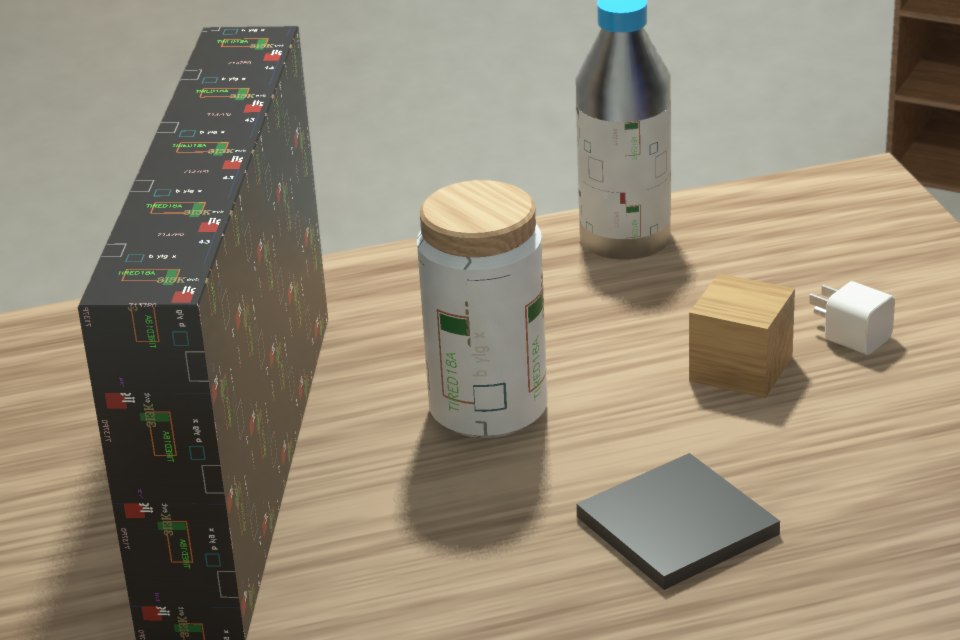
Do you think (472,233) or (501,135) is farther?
(501,135)

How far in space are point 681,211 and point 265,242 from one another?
0.386m

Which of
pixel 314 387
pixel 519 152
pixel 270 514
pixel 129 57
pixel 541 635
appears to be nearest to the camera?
pixel 541 635

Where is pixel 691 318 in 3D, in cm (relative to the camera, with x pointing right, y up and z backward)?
(12.0, 0.1, -119.7)

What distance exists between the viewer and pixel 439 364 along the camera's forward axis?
1.161 m

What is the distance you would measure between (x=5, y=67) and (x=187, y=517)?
2884 millimetres

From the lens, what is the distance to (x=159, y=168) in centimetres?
105.1

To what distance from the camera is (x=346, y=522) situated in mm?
1121

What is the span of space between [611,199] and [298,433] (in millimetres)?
265

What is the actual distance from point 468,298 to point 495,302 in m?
0.015

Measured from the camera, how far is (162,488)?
0.993m

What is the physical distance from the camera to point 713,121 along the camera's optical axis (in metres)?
3.432

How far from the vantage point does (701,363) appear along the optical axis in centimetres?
120.9

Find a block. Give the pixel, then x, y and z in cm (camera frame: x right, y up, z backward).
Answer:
(741, 335), at (14.7, -0.9, -118.7)

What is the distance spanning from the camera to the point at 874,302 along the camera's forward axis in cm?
122.5

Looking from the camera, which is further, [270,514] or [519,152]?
[519,152]

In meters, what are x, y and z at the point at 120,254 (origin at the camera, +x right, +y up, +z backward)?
(-0.167, 0.030, -0.980)

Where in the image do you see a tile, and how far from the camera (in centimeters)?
(677, 520), 109.4 centimeters

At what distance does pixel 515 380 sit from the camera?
1.159 meters
